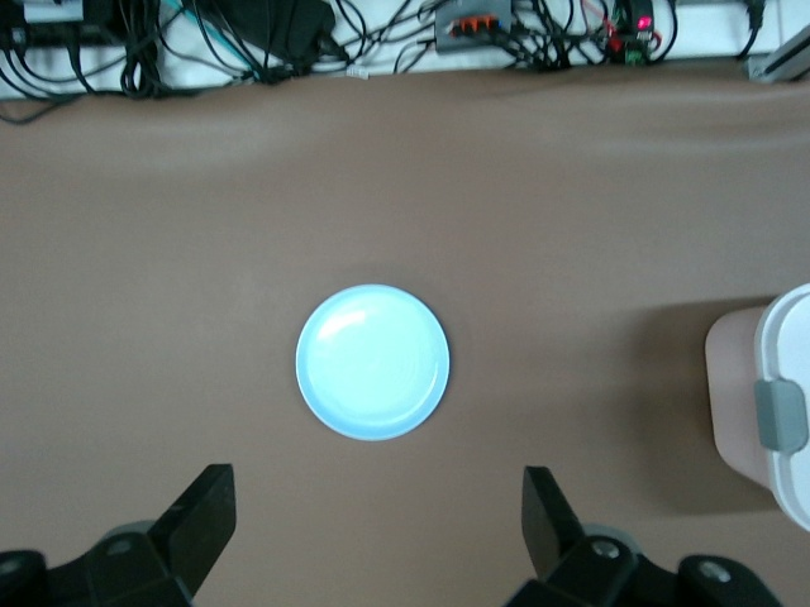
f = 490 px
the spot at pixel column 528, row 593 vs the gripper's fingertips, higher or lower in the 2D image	Lower.
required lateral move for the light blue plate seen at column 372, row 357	Left.
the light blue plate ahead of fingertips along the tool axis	43.8 cm.
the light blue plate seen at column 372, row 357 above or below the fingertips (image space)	Above.
